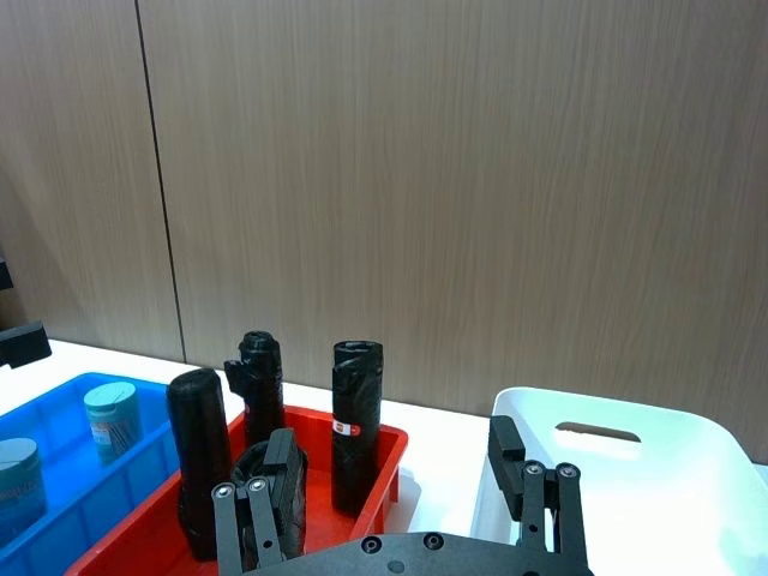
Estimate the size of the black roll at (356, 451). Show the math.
Actual size ≈ 16.5 cm
Edge pixels: (356, 514), (357, 341)
Size in pixels = sqrt((357 - 356)^2 + (514 - 341)^2) = 173 px
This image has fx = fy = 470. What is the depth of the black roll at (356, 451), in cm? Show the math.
Distance from the camera = focal length * actual size / size in pixels = 470 * 16.5 / 173 = 44.8 cm
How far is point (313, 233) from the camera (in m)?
0.618
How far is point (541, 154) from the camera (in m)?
0.507
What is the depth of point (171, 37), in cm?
59.0
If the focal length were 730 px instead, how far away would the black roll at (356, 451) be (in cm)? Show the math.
Distance from the camera = focal length * actual size / size in pixels = 730 * 16.5 / 173 = 69.6 cm
